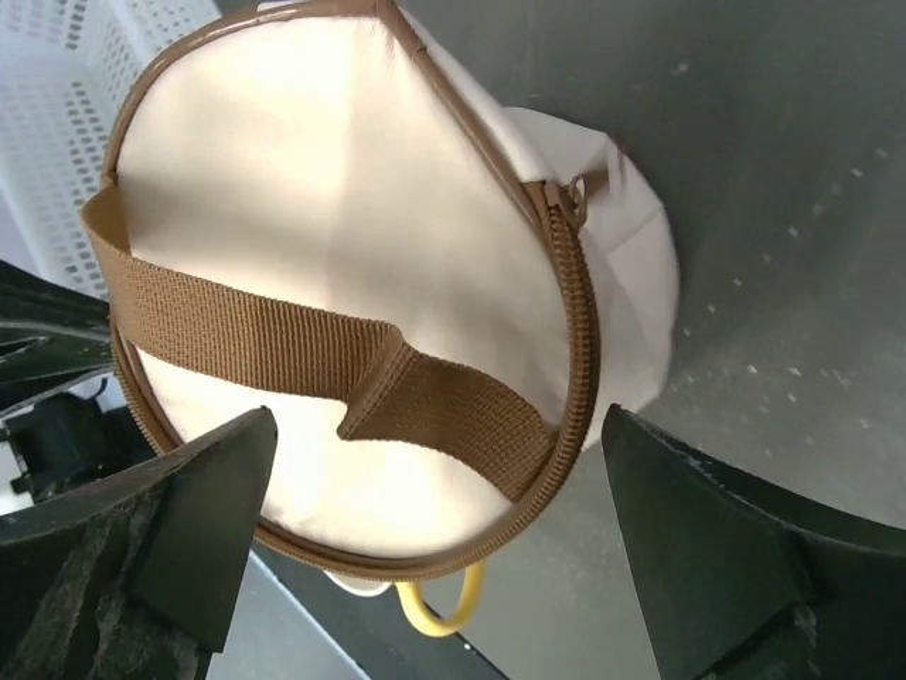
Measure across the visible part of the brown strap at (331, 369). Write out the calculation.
Real span ~ 12.9 cm
Edge pixels: (97, 252), (536, 472)
Span in the image = sqrt((536 - 97)**2 + (472 - 252)**2) = 491 px
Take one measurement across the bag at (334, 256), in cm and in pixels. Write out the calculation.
Real span ~ 15.8 cm
Edge pixels: (133, 88), (575, 458)
Span in the image = sqrt((575 - 133)**2 + (458 - 88)**2) = 576 px
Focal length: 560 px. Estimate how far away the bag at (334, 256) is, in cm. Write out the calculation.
Depth = focal length * real span / span in the image = 560 * 15.8 / 576 = 15.4 cm
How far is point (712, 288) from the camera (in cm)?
23.9
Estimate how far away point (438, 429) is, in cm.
13.6
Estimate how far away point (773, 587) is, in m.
0.072
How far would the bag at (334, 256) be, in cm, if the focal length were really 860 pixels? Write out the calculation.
Depth = focal length * real span / span in the image = 860 * 15.8 / 576 = 23.6 cm
